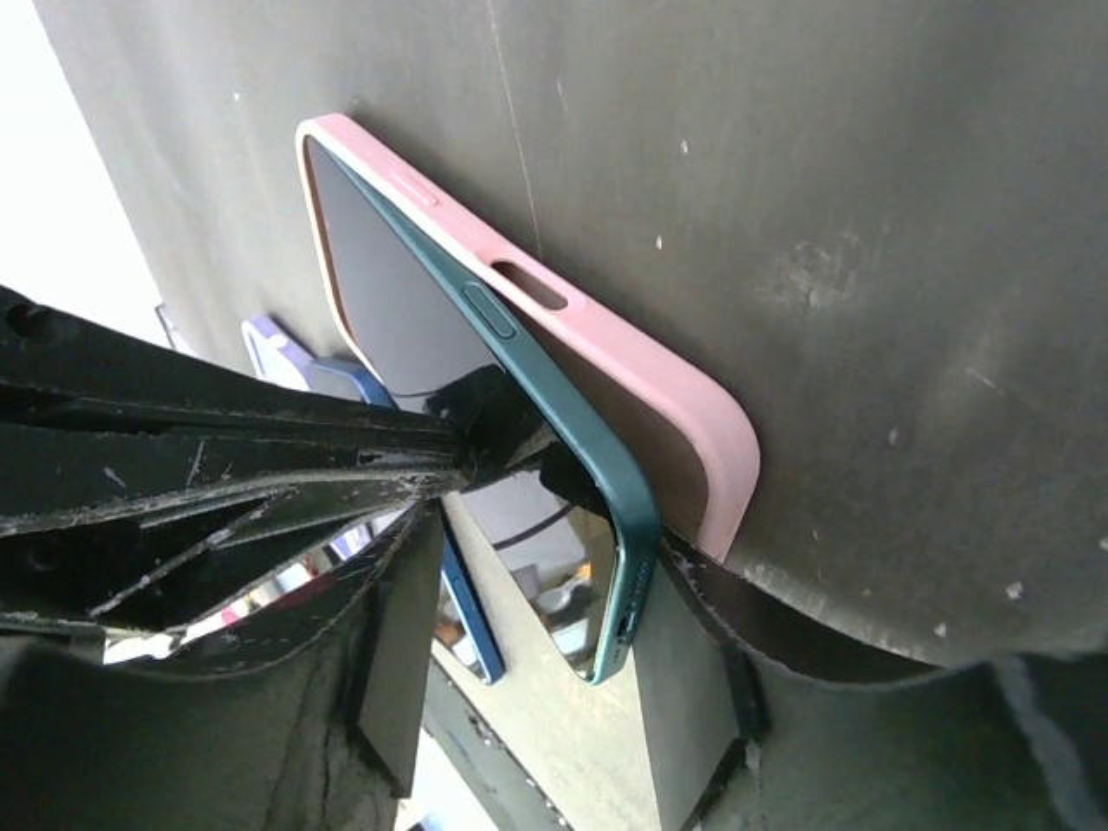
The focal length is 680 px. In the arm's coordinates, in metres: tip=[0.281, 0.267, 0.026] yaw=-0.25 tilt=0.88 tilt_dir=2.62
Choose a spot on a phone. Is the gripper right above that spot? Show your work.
Phone: at (572, 518)
Going straight down, the gripper lands at: (536, 513)
Error right in the image ~ 0.017 m
Error up in the image ~ 0.015 m
Image right, in the arm's axes = (cos(yaw), sin(yaw)) = (cos(-0.25), sin(-0.25)) = (0.969, -0.247)
Image up, in the arm's axes = (-sin(yaw), cos(yaw)) = (0.247, 0.969)
Move = error right * image right + error up * image up = 0.017 * (0.969, -0.247) + 0.015 * (0.247, 0.969) = (0.020, 0.010) m
Target = tip + move = (0.281, 0.267) + (0.020, 0.010) = (0.301, 0.277) m
Length of the move = sqrt(0.020**2 + 0.010**2) = 0.022 m
Lined up (within 0.02 m)? 0.022 >= 0.02, so no
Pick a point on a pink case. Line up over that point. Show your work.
Pink case: at (560, 315)
Going straight down, the gripper lands at: (536, 513)
Error right in the image ~ 0.001 m
Error up in the image ~ 0.048 m
Image right, in the arm's axes = (cos(yaw), sin(yaw)) = (cos(-0.25), sin(-0.25)) = (0.969, -0.247)
Image up, in the arm's axes = (-sin(yaw), cos(yaw)) = (0.247, 0.969)
Move = error right * image right + error up * image up = 0.001 * (0.969, -0.247) + 0.048 * (0.247, 0.969) = (0.013, 0.046) m
Target = tip + move = (0.281, 0.267) + (0.013, 0.046) = (0.294, 0.313) m
Length of the move = sqrt(0.013**2 + 0.046**2) = 0.048 m
Lined up before moving (within 0.02 m)? 0.048 >= 0.02, so no
